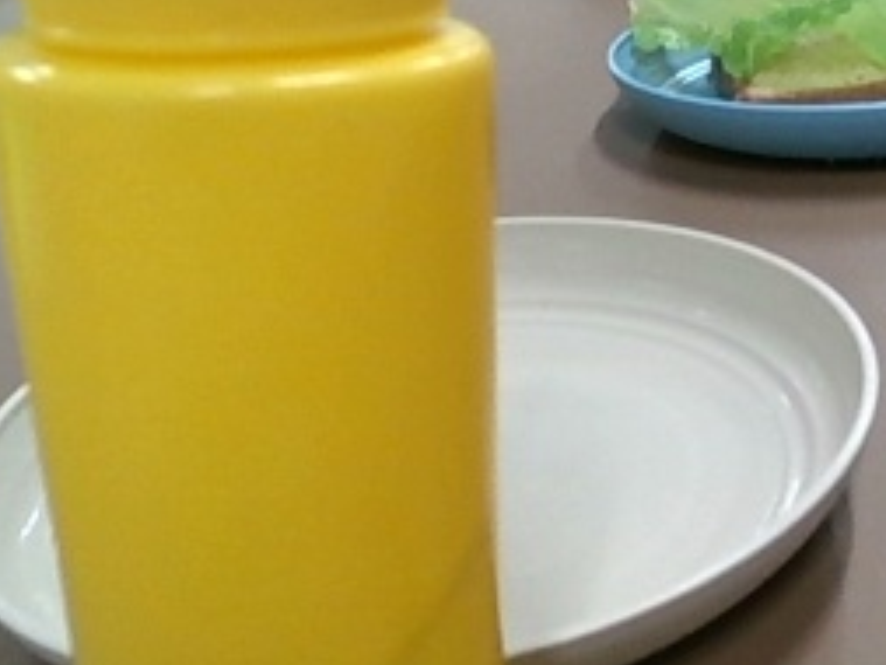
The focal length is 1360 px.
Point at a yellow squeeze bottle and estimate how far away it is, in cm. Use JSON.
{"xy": [239, 99], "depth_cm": 10.9}
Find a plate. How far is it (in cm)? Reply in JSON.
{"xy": [691, 386], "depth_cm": 32.7}
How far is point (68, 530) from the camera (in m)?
0.131
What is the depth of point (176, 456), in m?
0.121
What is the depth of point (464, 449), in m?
0.134
